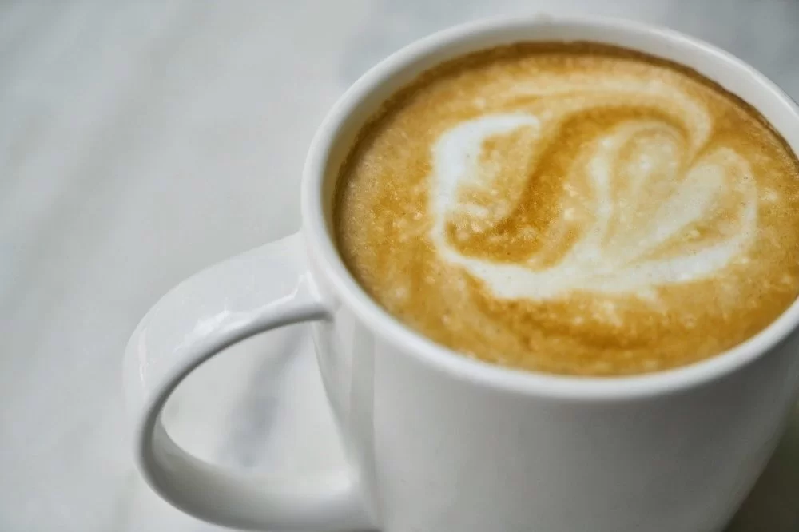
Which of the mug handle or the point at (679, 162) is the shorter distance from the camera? mug handle
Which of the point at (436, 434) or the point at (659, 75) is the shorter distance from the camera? point at (436, 434)
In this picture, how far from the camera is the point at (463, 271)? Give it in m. 0.234
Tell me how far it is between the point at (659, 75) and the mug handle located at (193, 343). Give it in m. 0.118
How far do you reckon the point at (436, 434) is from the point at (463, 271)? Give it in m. 0.032
